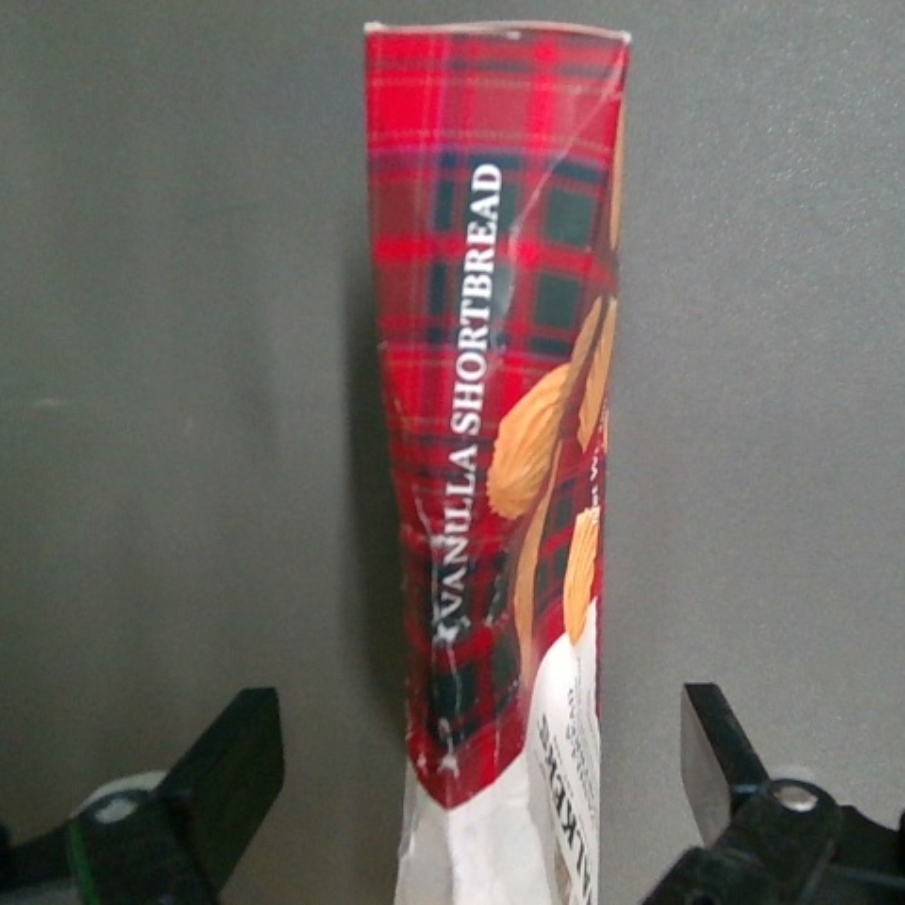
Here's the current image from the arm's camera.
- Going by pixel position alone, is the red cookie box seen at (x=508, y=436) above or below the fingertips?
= above
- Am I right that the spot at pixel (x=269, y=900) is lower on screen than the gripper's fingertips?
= yes
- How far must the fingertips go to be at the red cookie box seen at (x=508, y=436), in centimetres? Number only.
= 7.7
